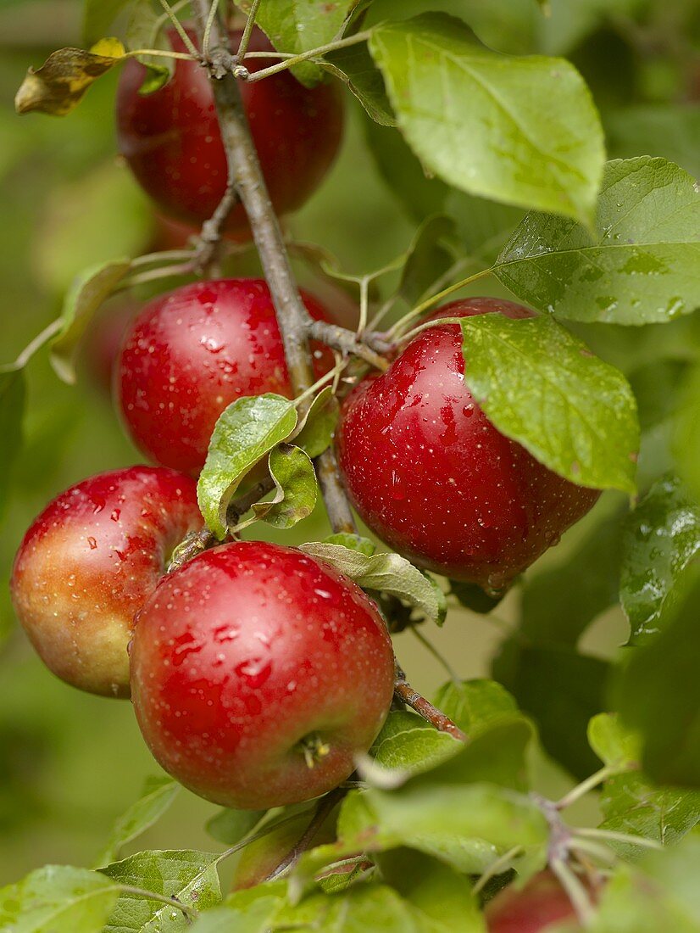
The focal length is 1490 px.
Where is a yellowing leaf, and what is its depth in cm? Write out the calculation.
Position in the image: (66, 77)
Edge pixels: (16, 109), (121, 44)
Size in pixels = sqrt((121 - 16)^2 + (109 - 44)^2) = 123 px
Real size: about 3.7 cm
Depth = focal length * real size / size in pixels = 1490 * 3.7 / 123 = 44.8 cm
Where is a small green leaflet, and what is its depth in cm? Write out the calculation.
Position in the image: (492, 115)
Edge pixels: (371, 36), (597, 187)
Size in pixels = sqrt((597 - 371)^2 + (187 - 36)^2) = 272 px
Real size: about 6.5 cm
Depth = focal length * real size / size in pixels = 1490 * 6.5 / 272 = 35.6 cm
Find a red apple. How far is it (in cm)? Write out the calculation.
Position in the image: (448, 466)
Edge pixels: (390, 369), (515, 572)
Size in pixels = sqrt((515 - 390)^2 + (572 - 369)^2) = 238 px
Real size: about 6.6 cm
Depth = focal length * real size / size in pixels = 1490 * 6.6 / 238 = 41.3 cm
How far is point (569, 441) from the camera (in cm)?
36.9
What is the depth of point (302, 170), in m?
0.51
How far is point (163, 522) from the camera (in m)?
0.43
